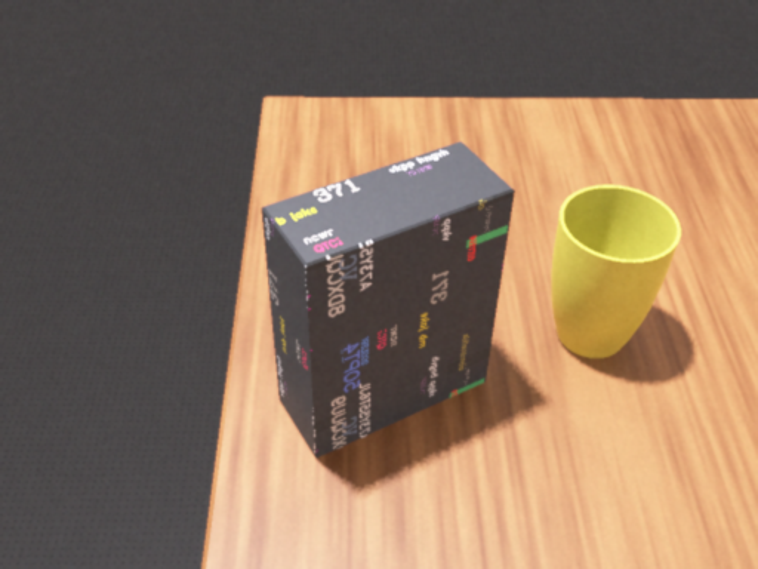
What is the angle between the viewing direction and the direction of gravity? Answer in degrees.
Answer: 46
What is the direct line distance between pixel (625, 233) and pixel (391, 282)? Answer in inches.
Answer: 5
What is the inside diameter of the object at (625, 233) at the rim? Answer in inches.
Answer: 2
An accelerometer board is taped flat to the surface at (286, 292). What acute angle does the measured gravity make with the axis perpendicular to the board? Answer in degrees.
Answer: 90
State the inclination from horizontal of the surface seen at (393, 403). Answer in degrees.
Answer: 90
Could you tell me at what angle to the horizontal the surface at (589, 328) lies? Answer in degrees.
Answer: 80
